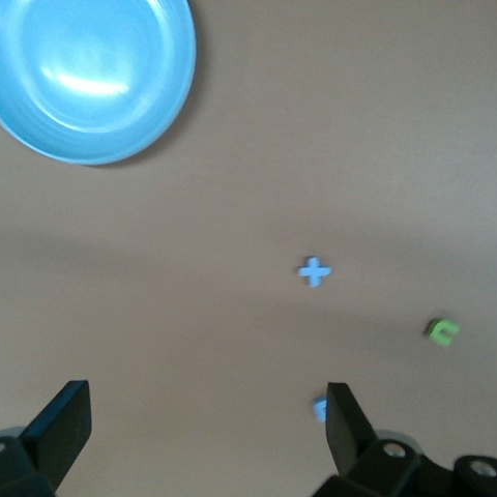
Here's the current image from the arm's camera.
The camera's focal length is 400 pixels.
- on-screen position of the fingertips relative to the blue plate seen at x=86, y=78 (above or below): below
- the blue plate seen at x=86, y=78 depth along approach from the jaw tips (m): 0.220
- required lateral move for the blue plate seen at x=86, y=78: left
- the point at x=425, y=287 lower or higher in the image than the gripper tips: higher
